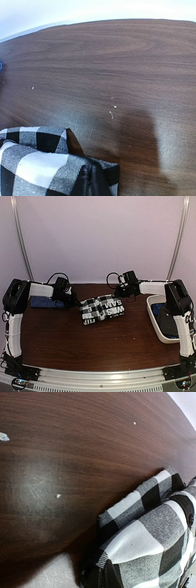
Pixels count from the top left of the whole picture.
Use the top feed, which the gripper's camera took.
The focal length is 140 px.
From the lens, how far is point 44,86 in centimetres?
20.8

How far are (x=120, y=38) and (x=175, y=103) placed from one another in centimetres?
11.7

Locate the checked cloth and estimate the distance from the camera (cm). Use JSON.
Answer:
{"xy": [32, 163], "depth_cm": 10.4}

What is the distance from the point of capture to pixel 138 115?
0.488ft

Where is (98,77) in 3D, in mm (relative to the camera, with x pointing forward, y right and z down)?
(180, 1, -27)

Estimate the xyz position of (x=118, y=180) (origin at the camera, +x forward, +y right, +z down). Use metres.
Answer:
(0.133, 0.024, 0.091)

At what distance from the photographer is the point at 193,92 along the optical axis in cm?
13.3

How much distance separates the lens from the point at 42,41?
0.820 feet

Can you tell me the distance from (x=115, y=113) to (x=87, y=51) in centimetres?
10.2

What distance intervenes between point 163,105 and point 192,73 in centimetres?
5.7

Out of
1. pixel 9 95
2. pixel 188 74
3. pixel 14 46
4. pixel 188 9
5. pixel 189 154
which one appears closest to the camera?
pixel 189 154

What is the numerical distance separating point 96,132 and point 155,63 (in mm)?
110

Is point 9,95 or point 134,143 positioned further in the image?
point 9,95

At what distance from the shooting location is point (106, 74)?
0.580 feet

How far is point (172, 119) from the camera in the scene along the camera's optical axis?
0.134 m

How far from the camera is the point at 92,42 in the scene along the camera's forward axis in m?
0.202

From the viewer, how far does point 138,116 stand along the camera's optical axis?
0.148m

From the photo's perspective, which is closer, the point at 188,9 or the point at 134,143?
the point at 134,143
